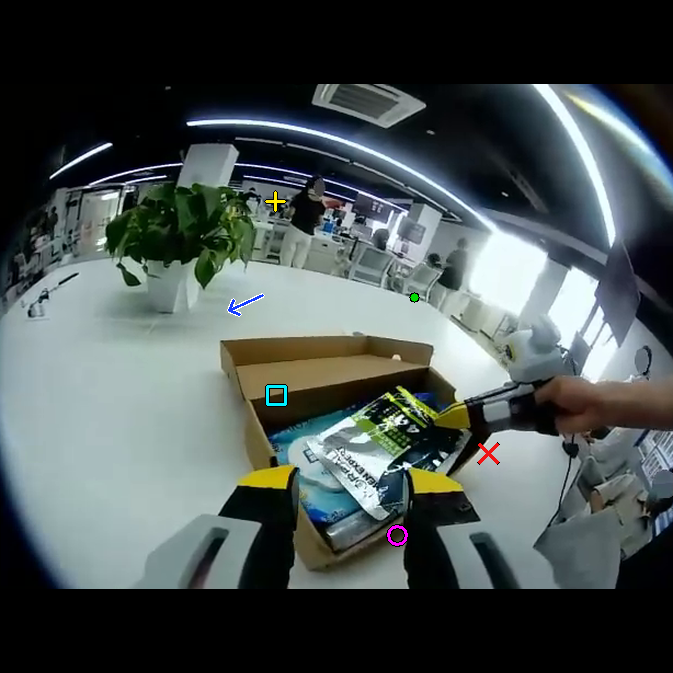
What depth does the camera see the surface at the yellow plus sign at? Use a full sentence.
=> The camera's distance to the surface at the yellow plus sign comes out to 544.5 cm.
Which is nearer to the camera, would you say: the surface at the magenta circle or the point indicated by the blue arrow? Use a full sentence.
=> The nearer to the camera, of the surface at the magenta circle and the point indicated by the blue arrow, is the surface at the magenta circle.
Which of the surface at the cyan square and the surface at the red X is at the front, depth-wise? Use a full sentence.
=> Weighing the surface at the cyan square against the surface at the red X for camera distance, the nearer is the surface at the cyan square.
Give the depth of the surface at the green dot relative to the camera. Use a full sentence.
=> Measured from the camera, the surface at the green dot is 308.8 cm away.
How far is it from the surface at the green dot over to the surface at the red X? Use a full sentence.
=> The distance separating the surface at the green dot and the surface at the red X is roughly 298.1 cm.
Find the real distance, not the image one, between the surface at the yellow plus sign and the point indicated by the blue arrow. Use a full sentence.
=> The vector from the surface at the yellow plus sign to the point indicated by the blue arrow has a length of 632.6 cm.
